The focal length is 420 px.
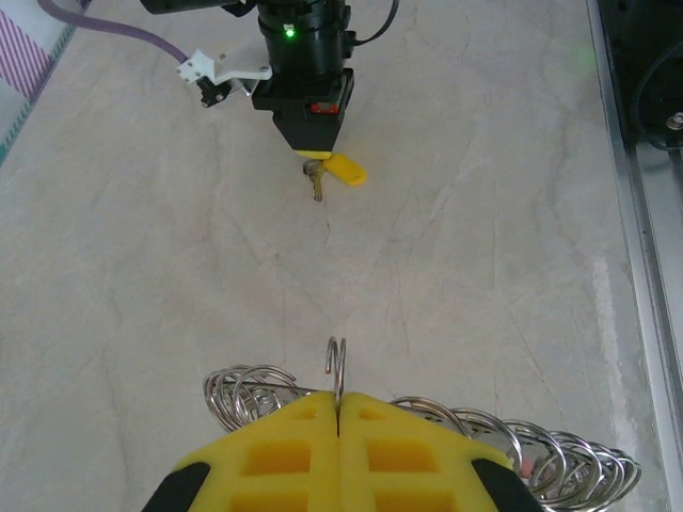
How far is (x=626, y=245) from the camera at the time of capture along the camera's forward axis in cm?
31.0

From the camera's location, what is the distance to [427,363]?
31.0 cm

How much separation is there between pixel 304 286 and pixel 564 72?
31.4cm

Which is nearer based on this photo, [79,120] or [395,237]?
[395,237]

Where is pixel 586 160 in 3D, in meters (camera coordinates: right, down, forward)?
(0.210, -0.081, 0.347)

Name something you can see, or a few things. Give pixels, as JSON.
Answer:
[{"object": "keyring", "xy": [544, 453]}]

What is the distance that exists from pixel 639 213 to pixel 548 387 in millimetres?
155

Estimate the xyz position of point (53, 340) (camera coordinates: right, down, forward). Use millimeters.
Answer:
(-275, 81, 405)

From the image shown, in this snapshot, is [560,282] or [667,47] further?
[667,47]

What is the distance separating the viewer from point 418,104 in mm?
416

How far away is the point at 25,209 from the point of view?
0.500m

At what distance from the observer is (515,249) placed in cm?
32.9

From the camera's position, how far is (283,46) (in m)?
0.294

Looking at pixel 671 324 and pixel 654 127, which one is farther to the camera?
pixel 654 127

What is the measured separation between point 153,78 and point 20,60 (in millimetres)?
240

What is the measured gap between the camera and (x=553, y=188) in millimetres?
344

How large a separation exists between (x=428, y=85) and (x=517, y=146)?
11.5cm

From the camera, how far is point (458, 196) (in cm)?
36.2
